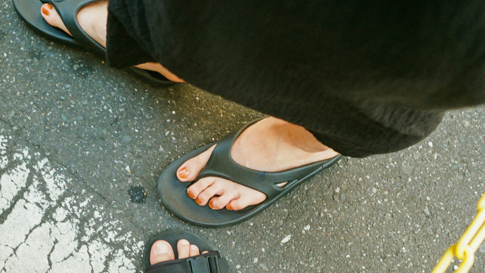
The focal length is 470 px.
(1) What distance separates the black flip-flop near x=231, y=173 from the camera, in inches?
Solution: Its depth is about 23.6 inches.
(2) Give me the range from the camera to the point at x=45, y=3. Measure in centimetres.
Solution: 62.1 centimetres, roughly.
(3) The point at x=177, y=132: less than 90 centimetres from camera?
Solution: yep
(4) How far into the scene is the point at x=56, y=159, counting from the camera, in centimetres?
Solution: Looks like 61.7 centimetres.
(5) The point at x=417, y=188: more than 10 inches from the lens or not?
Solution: yep
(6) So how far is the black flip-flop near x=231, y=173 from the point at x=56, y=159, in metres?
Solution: Around 0.228 metres, point to point.
